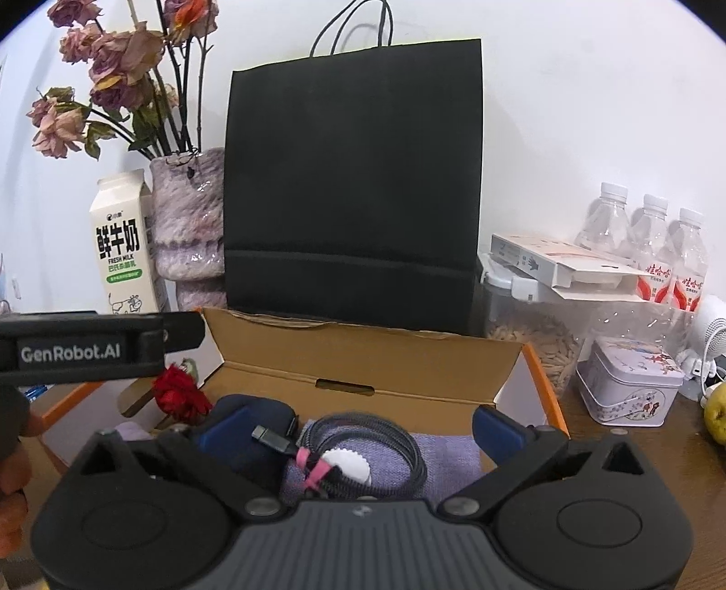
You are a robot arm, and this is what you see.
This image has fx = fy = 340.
Please determine how far apart point (124, 406) and point (134, 220) are. I need it in inches. 8.7 inches.
Work out how far point (256, 117) is from the camera's viewpoint. I need it in inches. 11.3 inches.
Range to point (134, 220)? I need it in inches. 12.7 inches.
What's the range from the camera to point (270, 477)? I need it in inches. 7.1 inches.
Point (371, 99) further away than point (124, 406)? Write 1 for yes and 0 for no. 1
How far does point (441, 468) lie from the point of view of this shot? I need it in inches. 8.4 inches.
Give the depth of point (164, 407) relative to the camera. I need it in inches. 9.1 inches.
